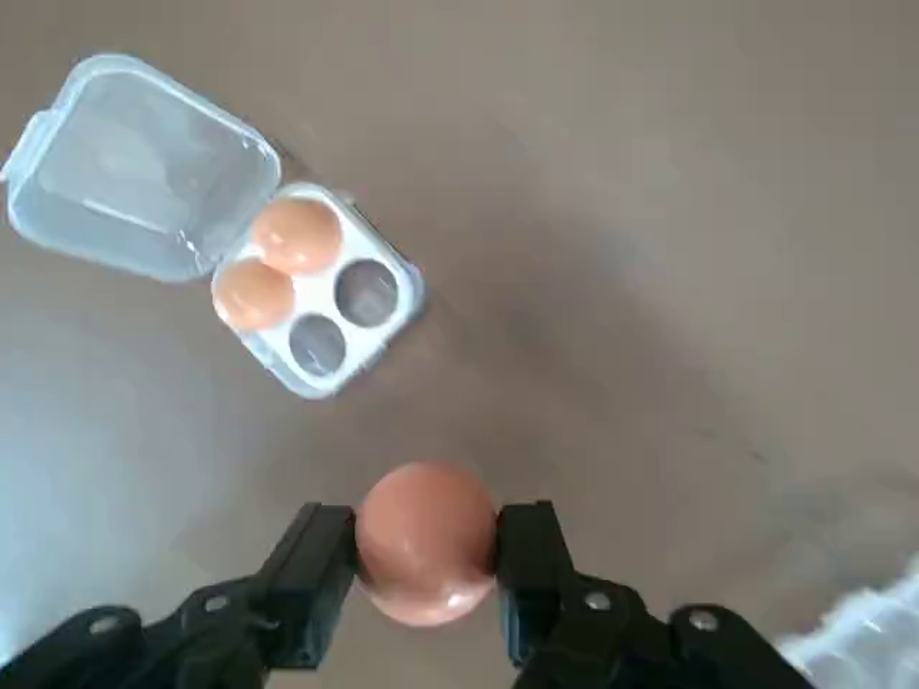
### Find the depth of the orange-brown egg at x=253, y=294. (in centimeters) Just the number.
31.2

### I'd like to know the width of the orange-brown egg at x=253, y=294. (in centimeters) Just the number.
4.4

